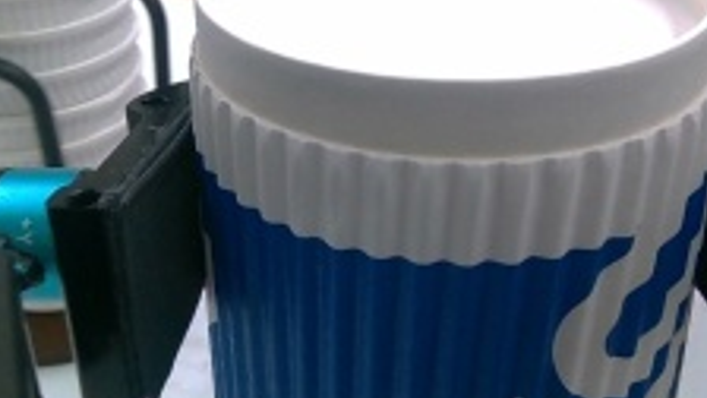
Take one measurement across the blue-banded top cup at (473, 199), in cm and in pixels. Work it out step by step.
Real size ≈ 5.7 cm
Edges: (206, 199), (705, 199)
Apparent size = 705 - 206 = 499 px
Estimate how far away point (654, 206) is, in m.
0.070
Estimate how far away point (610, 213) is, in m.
0.067
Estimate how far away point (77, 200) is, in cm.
7.3
